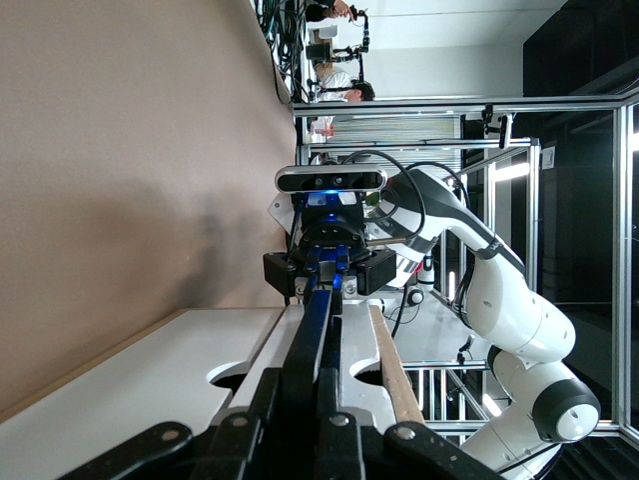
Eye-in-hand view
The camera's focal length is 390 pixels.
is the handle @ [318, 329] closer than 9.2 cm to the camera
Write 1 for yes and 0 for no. 0
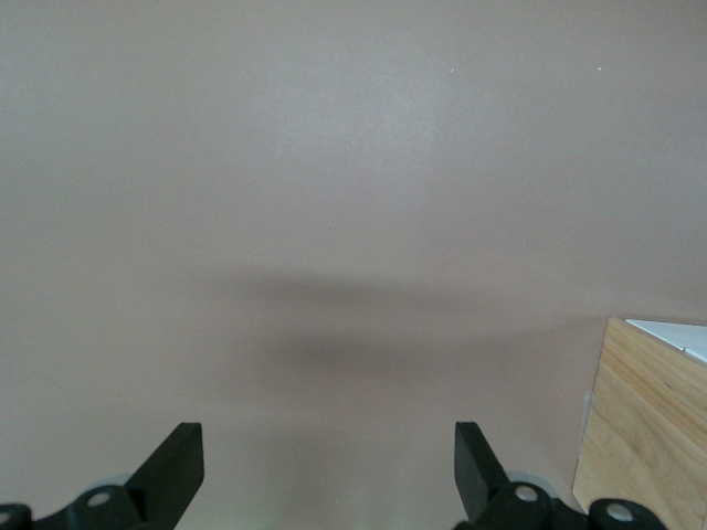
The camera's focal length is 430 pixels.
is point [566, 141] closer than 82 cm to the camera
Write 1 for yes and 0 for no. 1
